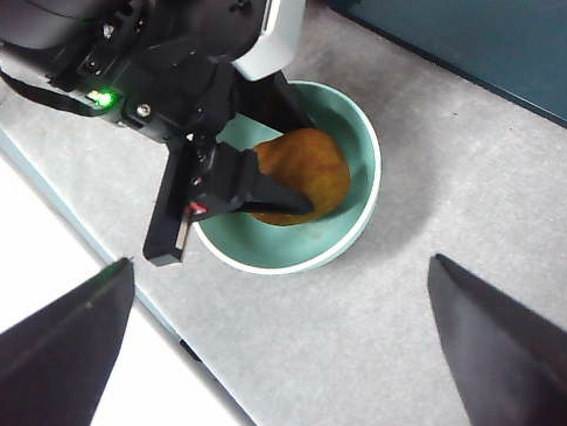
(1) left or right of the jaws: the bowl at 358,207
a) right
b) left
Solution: a
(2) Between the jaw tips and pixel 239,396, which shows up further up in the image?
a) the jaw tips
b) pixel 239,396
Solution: a
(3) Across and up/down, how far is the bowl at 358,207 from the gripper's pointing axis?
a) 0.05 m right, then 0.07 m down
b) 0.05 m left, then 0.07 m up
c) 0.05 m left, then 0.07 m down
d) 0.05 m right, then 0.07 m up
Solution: a
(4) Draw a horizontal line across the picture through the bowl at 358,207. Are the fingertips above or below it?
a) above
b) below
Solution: b
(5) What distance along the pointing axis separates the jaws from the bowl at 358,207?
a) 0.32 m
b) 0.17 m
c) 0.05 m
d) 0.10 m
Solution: b
